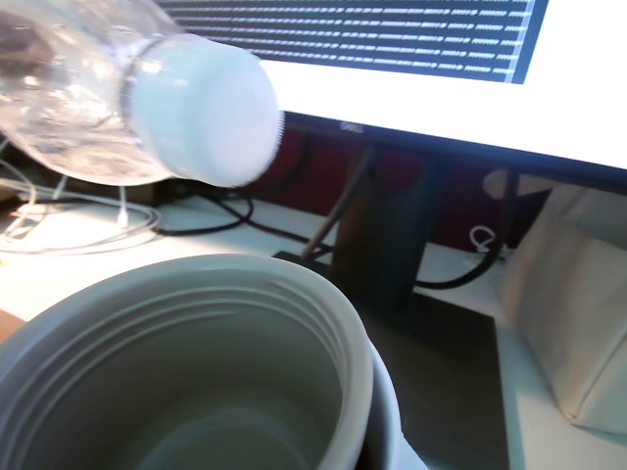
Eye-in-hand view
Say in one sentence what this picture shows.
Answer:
A clear bottle with a pale blue cap is tilted near a grey-green, cup-like container, with a Dell monitor on a white desk behind them.
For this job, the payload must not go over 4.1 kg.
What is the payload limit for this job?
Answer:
4.1 kg
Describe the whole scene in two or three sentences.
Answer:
A round, open grey-green container fills the lower left of the view, and a clear bottle with a pale blue cap leans in from the upper left. Behind them, a Dell monitor on a dark stand shows rows of light text on a dark panel. Black and white cables lie on the white desk, and a beige fabric-like object stands on the right.
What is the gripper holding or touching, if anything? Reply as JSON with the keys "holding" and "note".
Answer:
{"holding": "unclear", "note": "No gripper fingers can be clearly seen; a clear bottle and a grey-green container are close to the camera, but no grip on either is visible."}
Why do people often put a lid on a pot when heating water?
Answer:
A lid keeps heat and steam in, so the water boils sooner.
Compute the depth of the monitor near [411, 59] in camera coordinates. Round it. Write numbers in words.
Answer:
Sixteen centimetres.
